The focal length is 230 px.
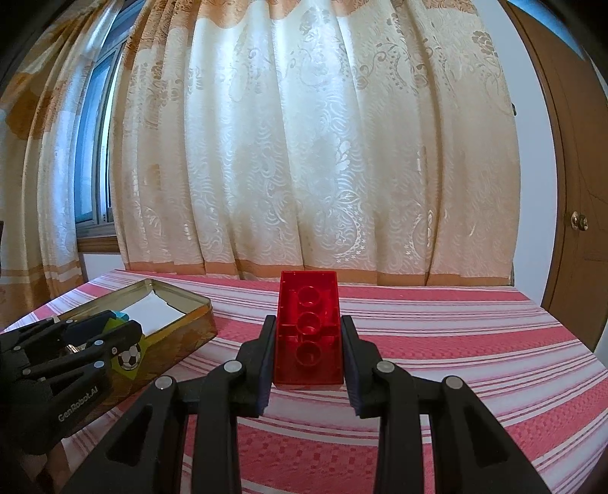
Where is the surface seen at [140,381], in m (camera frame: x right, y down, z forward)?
(-0.184, 0.132, 0.184)

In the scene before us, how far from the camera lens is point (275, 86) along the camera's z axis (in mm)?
370

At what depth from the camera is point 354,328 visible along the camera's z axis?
10.2 centimetres

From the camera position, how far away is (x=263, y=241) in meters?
0.485

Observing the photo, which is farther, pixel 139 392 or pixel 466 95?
pixel 466 95

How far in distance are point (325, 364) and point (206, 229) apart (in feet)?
1.548

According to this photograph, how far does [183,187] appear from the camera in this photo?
0.465m

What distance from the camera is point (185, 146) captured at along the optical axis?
0.437m

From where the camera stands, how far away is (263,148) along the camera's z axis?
406mm

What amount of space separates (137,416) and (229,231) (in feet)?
1.600

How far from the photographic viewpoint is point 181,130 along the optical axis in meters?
0.424

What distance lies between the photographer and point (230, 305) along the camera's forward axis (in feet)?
1.305

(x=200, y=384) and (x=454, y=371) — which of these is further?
(x=454, y=371)

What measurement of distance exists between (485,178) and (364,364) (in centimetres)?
48.4

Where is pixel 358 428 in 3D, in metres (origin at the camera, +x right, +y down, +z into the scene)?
(0.044, 0.145, 0.162)

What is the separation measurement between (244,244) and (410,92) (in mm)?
481

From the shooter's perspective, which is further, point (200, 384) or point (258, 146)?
point (258, 146)

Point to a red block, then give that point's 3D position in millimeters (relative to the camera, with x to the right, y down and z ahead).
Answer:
(309,330), at (1, 32, 107)
